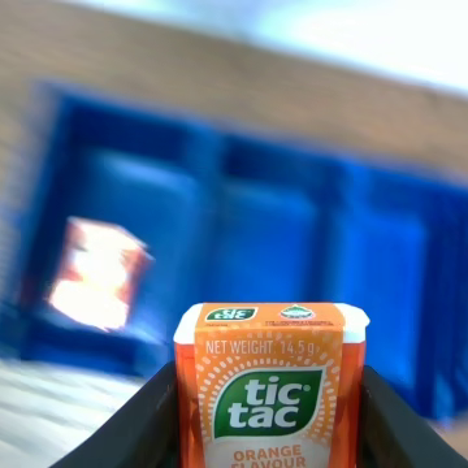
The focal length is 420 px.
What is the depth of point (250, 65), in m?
0.371
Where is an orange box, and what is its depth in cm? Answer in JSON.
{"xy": [268, 356], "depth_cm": 6.9}
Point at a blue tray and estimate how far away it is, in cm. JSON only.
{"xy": [274, 222], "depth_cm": 34.1}
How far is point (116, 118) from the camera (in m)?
0.266
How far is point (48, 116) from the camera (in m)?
0.257
